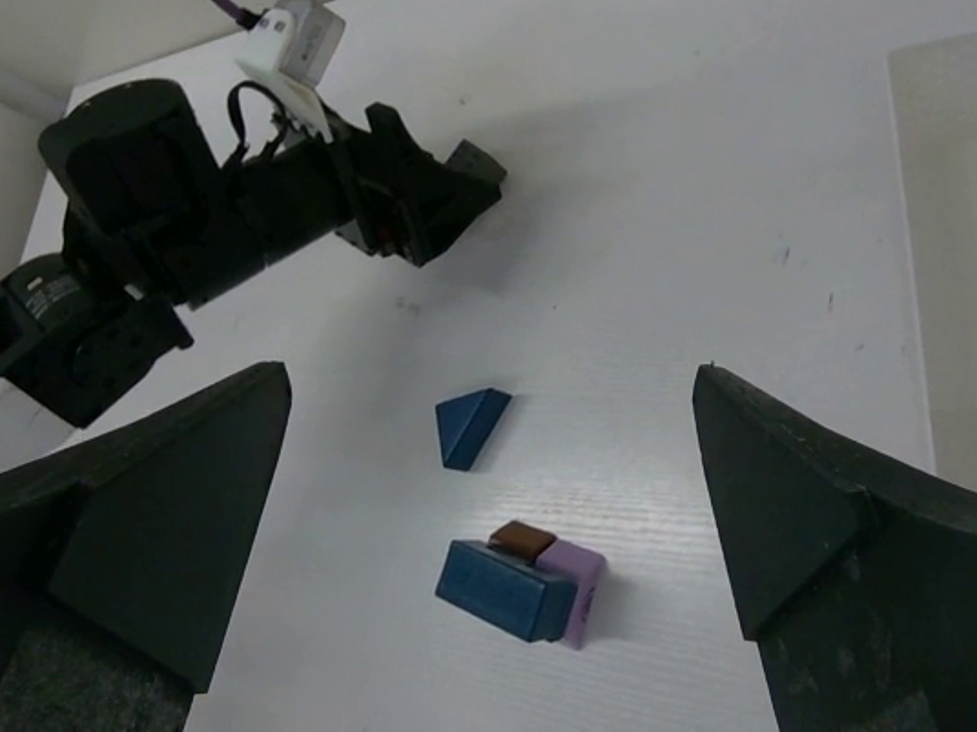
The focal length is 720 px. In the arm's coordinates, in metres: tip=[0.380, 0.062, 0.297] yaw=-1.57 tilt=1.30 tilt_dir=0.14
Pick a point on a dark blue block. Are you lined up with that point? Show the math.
Dark blue block: at (502, 590)
Spot straight below the gripper: (752, 503)
Offset right in the image ≈ -0.112 m
Offset up in the image ≈ -0.042 m
Image right, in the arm's axes = (cos(yaw), sin(yaw)) = (cos(-1.57), sin(-1.57)) = (0.001, -1.000)
Image up, in the arm's axes = (-sin(yaw), cos(yaw)) = (1.000, 0.001)
Move = offset right × image right + offset up × image up = -0.112 × (0.001, -1.000) + (-0.042) × (1.000, 0.001) = (-0.042, 0.112) m
New position = tip + move = (0.380, 0.062) + (-0.042, 0.112) = (0.338, 0.174) m
Distance to move = √((-0.042)² + 0.112²) = 0.120 m
Lined up (within 0.02 m)? 0.120 ≥ 0.02, so no
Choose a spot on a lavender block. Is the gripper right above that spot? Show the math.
Lavender block: at (565, 559)
Spot straight below the gripper: (752, 503)
Offset right in the image ≈ -0.101 m
Offset up in the image ≈ -0.026 m
Image right, in the arm's axes = (cos(yaw), sin(yaw)) = (cos(-1.57), sin(-1.57)) = (0.001, -1.000)
Image up, in the arm's axes = (-sin(yaw), cos(yaw)) = (1.000, 0.001)
Move = offset right × image right + offset up × image up = -0.101 × (0.001, -1.000) + (-0.026) × (1.000, 0.001) = (-0.026, 0.101) m
New position = tip + move = (0.380, 0.062) + (-0.026, 0.101) = (0.354, 0.163) m
Distance to move = √((-0.026)² + 0.101²) = 0.104 m
Lined up (within 0.02 m)? 0.104 ≥ 0.02, so no
